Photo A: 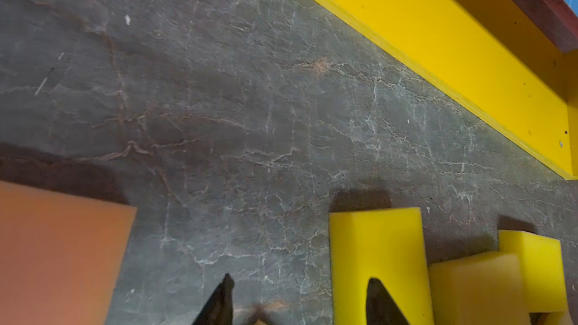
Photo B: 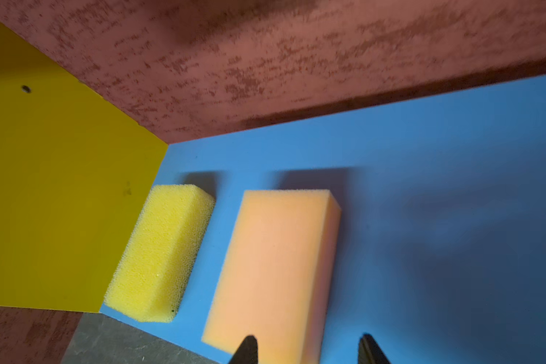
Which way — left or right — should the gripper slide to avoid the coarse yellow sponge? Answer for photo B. right
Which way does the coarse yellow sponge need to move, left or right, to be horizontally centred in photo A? left
